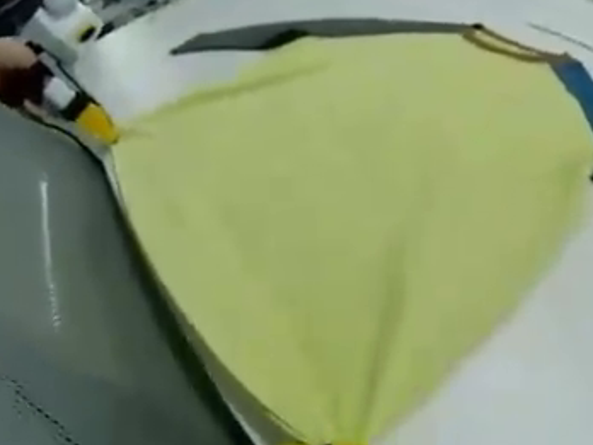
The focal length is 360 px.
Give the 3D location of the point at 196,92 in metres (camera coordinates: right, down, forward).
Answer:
(-0.107, -0.142, 0.363)

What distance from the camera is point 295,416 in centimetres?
12.2

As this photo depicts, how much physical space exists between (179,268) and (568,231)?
0.210 metres

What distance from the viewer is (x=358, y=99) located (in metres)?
0.275

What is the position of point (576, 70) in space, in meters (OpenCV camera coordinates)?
(0.281, -0.176, 0.269)

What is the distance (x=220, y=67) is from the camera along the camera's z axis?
1.393 feet

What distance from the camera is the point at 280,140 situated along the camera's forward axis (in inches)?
10.00

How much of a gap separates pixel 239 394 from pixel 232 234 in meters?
0.091

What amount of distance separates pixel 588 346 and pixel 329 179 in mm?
164

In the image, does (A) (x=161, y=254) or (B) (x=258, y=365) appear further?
(A) (x=161, y=254)

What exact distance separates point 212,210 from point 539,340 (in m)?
0.189

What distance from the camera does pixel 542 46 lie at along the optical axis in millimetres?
332

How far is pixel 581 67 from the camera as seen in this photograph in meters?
0.273

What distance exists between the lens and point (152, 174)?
0.268 m

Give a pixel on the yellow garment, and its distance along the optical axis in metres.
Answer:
(360,200), 0.194 metres

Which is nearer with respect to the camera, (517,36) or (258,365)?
(258,365)

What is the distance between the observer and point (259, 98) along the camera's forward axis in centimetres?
31.6

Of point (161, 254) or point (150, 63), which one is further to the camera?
point (150, 63)
